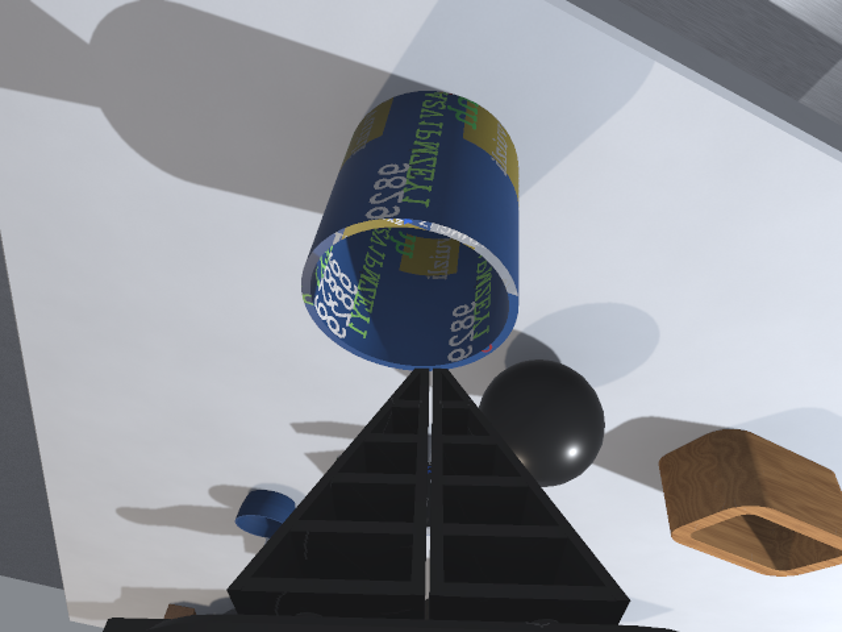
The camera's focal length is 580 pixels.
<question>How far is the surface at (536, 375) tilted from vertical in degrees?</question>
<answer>12</answer>
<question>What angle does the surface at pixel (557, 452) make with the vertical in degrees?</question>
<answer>55</answer>
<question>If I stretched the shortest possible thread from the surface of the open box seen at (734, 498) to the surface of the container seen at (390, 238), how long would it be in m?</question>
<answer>0.175</answer>
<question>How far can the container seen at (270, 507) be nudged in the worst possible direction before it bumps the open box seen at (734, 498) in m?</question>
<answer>0.247</answer>
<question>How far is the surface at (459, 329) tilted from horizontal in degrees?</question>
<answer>90</answer>
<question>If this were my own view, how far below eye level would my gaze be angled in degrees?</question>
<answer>42</answer>
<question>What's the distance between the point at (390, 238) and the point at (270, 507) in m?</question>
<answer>0.266</answer>
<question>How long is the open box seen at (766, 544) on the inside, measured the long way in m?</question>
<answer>0.071</answer>
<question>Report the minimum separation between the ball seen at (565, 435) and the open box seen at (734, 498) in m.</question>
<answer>0.072</answer>
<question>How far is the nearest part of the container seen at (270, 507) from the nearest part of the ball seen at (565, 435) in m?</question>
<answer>0.200</answer>
